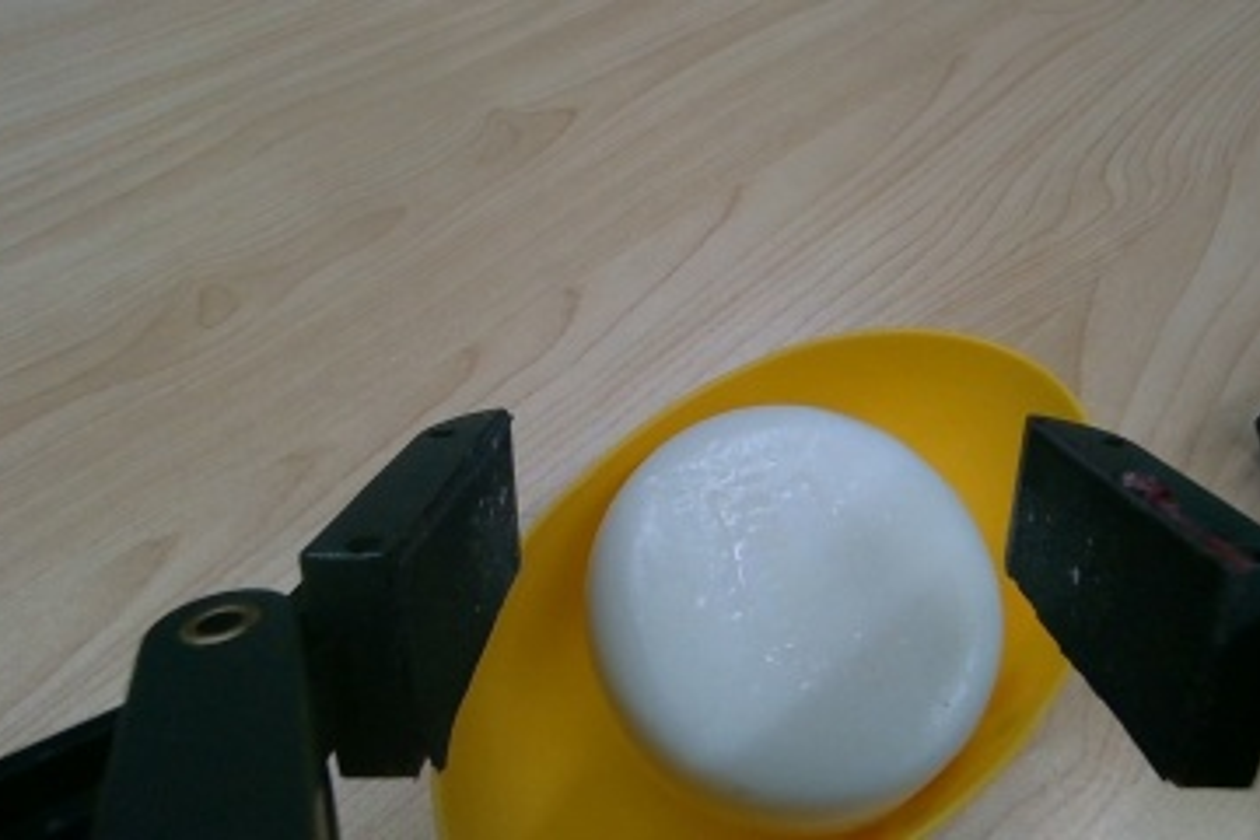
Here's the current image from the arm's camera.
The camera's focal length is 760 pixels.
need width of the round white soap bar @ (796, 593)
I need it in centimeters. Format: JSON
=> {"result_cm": 6.0}
